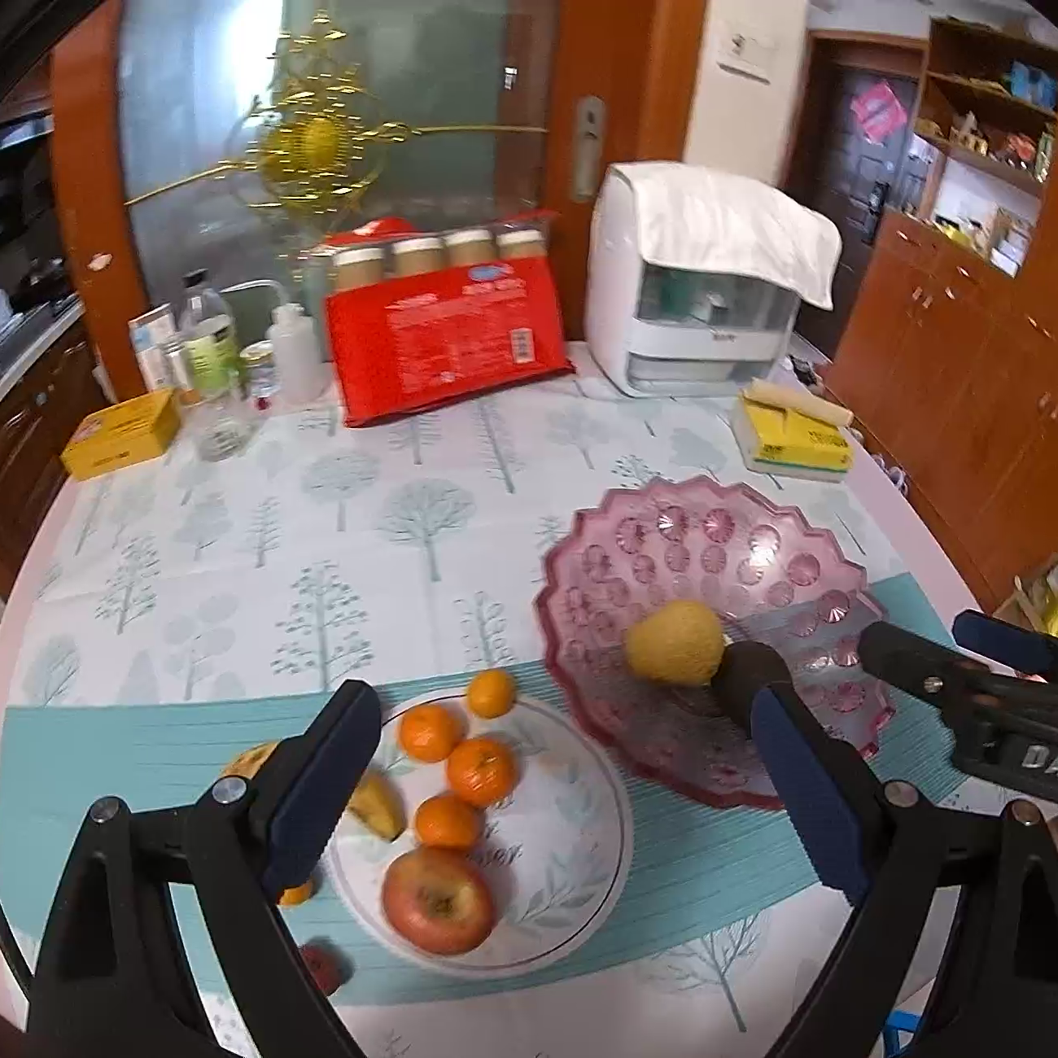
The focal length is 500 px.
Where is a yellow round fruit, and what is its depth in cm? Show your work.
Pixel: (492, 692)
Endpoints: (465, 693), (515, 693)
Size in the image = 515 - 465 = 50 px
True size ≈ 3.4 cm
Distance from the camera = focal length · true size / size in the image = 500 · 3.4 / 50 = 34.0 cm
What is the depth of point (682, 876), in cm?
27.1
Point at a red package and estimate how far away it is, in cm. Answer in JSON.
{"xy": [416, 343], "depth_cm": 49.8}
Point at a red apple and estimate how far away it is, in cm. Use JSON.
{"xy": [439, 905], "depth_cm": 20.5}
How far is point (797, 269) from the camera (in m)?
0.479
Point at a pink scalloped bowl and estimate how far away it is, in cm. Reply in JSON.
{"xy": [777, 578], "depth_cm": 40.6}
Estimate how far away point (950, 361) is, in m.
1.371
